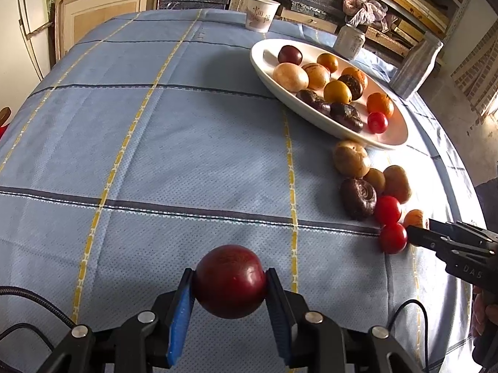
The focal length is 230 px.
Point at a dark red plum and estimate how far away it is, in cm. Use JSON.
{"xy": [230, 281], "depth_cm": 10.2}
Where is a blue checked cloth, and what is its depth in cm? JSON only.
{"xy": [145, 154], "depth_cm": 18.5}
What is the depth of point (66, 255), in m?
0.139
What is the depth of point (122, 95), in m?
0.214
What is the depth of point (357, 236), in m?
0.185
